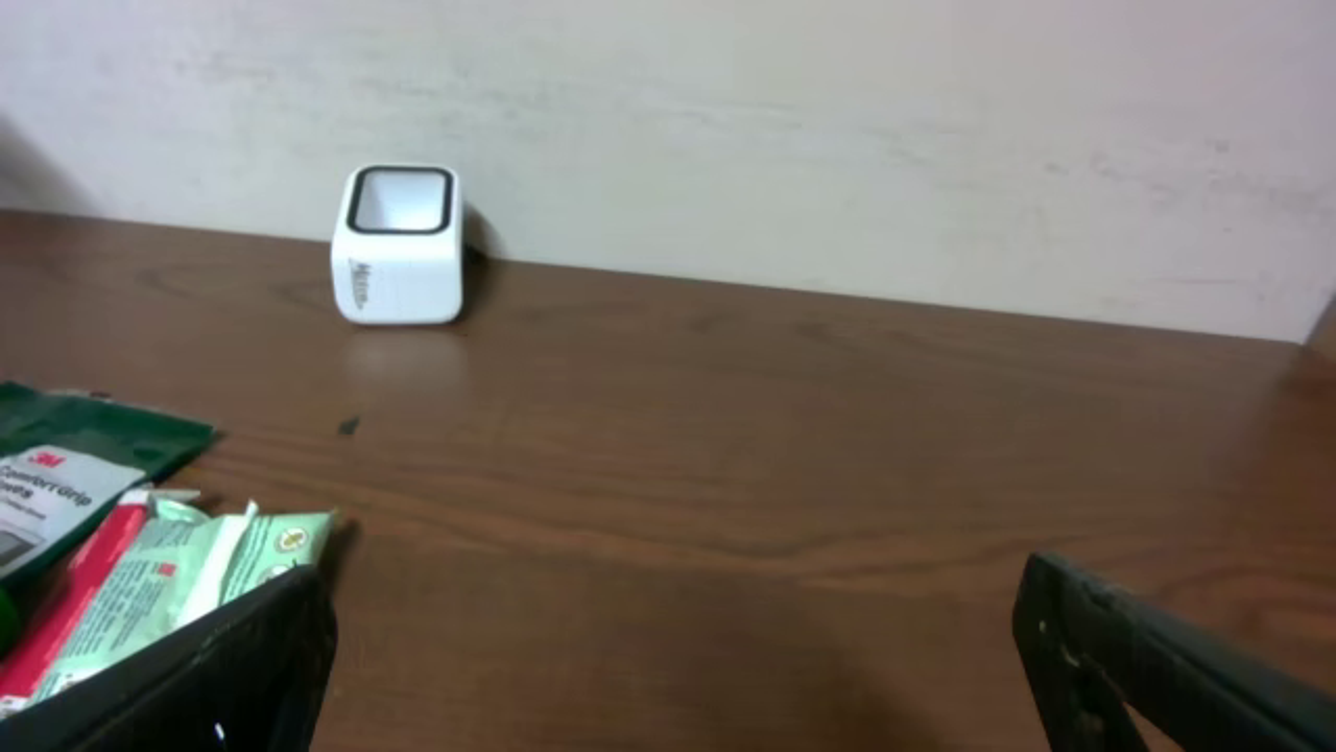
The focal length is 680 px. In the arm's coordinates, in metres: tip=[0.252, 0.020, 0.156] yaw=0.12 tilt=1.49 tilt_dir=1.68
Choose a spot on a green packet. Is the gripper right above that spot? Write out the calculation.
Green packet: pixel (197, 560)
Going straight down, the gripper lands: below the picture
Error right in the picture ~ -0.177 m
Error up in the picture ~ 0.130 m
Picture right, in the arm's axes = (cos(yaw), sin(yaw)) = (cos(0.12), sin(0.12)) = (0.993, 0.120)
Picture up, in the arm's axes = (-sin(yaw), cos(yaw)) = (-0.120, 0.993)
Move = error right * picture right + error up * picture up = -0.177 * (0.993, 0.120) + 0.130 * (-0.120, 0.993) = (-0.191, 0.108) m
Goal = tip + move = (0.252, 0.020) + (-0.191, 0.108) = (0.061, 0.128) m
Length of the move = sqrt((-0.191)**2 + 0.108**2) = 0.219 m
Lined up (within 0.02 m)? 0.219 >= 0.02, so no
